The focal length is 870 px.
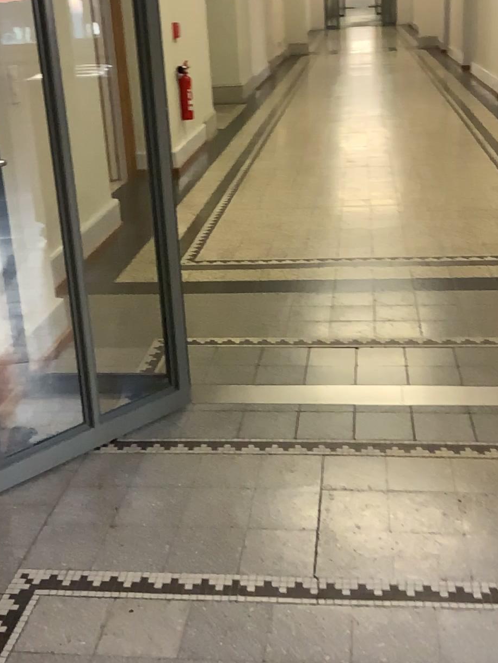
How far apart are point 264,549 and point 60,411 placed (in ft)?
3.50

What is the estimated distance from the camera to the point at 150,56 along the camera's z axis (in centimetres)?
274

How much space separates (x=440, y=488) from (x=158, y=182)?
4.38 ft

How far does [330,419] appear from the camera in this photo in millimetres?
3117

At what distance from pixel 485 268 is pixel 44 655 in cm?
316

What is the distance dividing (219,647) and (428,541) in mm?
663

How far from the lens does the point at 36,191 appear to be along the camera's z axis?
3493mm

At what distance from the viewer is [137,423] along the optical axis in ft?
10.1

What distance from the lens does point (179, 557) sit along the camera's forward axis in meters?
2.42

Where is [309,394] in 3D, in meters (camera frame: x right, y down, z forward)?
(0.23, 0.24, 3.31)

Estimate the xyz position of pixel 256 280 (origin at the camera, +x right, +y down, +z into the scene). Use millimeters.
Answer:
(40, -265, 4516)

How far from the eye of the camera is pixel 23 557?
2.46 meters

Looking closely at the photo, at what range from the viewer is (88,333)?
2.95 meters

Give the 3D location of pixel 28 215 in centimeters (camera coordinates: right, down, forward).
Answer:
(-90, -47, 351)

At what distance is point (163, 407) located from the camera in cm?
318

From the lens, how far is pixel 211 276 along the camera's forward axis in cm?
458
